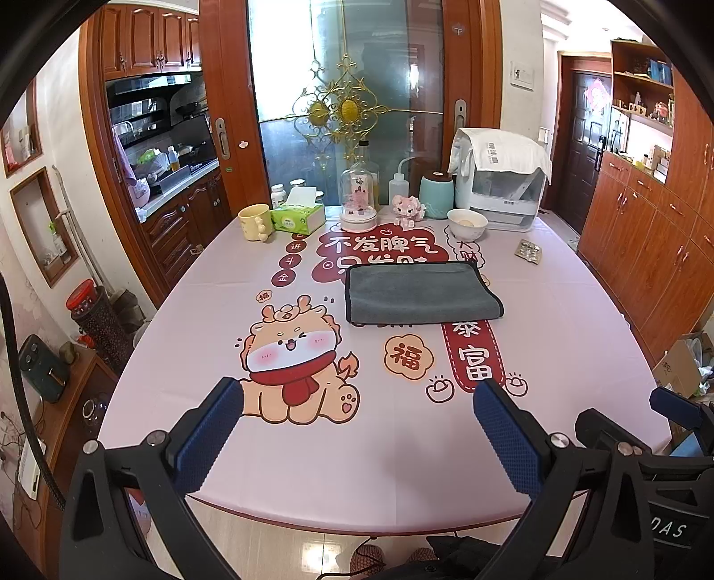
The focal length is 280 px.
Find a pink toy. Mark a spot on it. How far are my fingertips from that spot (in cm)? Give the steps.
Where the fingertips would meet: at (354, 374), depth ≈ 13.1 cm
Pink toy: at (407, 208), depth ≈ 74.0 cm
Ahead = object depth - fingertip depth = 74.0 - 13.1 = 60.9 cm
Right of the fingertips ≈ 15.0 cm
Down from the fingertips ≈ -30.2 cm
Total distance = √(ahead² + right² + down²) = √(60.9² + 15.0² + (-30.2)²) = 69.6 cm
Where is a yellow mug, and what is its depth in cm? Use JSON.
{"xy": [256, 222], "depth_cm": 69.3}
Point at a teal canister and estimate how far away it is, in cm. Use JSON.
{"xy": [437, 186], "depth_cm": 73.5}
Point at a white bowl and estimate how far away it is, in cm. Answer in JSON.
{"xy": [467, 224], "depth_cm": 68.8}
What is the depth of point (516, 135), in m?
0.579
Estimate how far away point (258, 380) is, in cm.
41.3
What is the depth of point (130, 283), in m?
1.184
